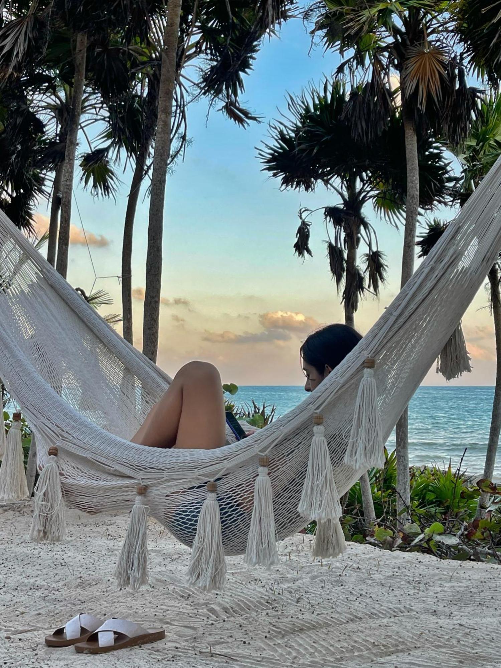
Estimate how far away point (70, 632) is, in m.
1.570
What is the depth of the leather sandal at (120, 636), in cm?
153.4
